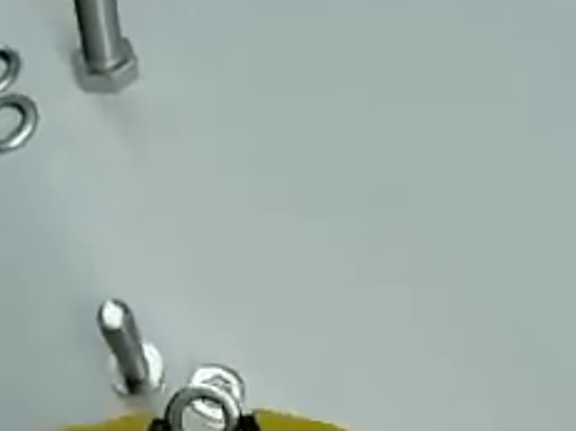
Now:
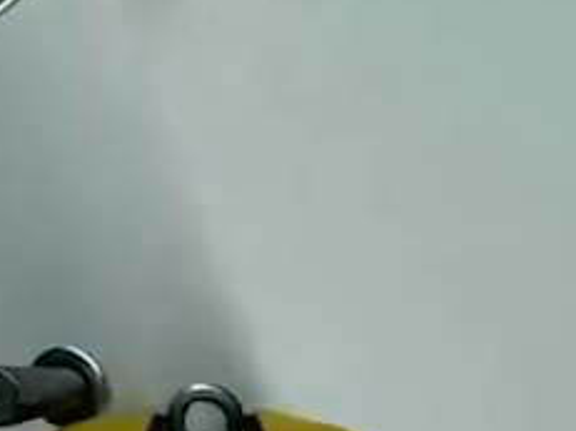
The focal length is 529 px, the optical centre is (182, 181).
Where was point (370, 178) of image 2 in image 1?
[306, 211]
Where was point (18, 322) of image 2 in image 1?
[78, 350]
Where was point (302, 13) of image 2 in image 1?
[238, 111]
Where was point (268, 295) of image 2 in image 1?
[250, 300]
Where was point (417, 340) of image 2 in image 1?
[365, 311]
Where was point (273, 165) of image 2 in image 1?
[236, 216]
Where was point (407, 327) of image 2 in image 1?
[355, 304]
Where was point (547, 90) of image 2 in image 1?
[432, 123]
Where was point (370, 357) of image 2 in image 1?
[332, 329]
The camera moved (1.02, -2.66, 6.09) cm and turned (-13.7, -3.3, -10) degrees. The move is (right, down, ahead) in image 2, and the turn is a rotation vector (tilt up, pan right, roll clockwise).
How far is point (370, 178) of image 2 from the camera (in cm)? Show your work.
Same point in image 1: (306, 211)
Lens distortion: too large to triangulate
Depth ~ 14.4 cm
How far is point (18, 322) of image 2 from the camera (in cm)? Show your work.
Same point in image 1: (78, 350)
Lens distortion: too large to triangulate
Depth ~ 12.9 cm
